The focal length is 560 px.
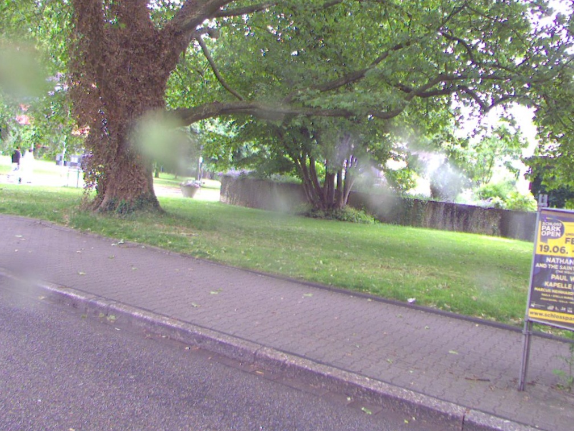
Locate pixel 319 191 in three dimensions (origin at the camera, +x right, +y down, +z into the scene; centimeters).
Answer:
(156, -111, 2669)

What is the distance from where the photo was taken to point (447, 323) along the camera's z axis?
6.94 meters

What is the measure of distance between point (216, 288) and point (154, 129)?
23.1ft

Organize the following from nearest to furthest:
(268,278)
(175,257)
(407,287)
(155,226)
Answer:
1. (407,287)
2. (268,278)
3. (175,257)
4. (155,226)

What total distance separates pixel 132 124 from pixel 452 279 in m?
7.88

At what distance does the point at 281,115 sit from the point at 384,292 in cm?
832

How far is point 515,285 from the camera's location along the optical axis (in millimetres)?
9730

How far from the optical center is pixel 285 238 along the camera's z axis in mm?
13936

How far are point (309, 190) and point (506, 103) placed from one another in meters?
12.9

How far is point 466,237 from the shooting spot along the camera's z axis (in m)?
22.0

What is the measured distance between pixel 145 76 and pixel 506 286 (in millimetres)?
9303

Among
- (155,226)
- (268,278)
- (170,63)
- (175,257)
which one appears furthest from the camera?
(170,63)

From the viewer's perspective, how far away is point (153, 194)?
13900mm

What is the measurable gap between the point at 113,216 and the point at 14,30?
10.6 meters

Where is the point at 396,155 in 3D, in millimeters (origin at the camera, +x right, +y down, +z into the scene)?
(4808, -2522, 24354)

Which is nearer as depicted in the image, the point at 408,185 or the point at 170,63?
the point at 170,63

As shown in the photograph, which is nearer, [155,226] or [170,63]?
[155,226]

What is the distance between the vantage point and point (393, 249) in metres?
14.5

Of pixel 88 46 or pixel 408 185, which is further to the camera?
pixel 408 185

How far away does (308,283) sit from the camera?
8380 mm

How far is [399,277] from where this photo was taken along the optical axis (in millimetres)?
8974

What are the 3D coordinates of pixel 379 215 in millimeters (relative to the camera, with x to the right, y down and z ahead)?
(4480, 2, 26938)

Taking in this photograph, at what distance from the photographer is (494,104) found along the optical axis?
15.9 metres
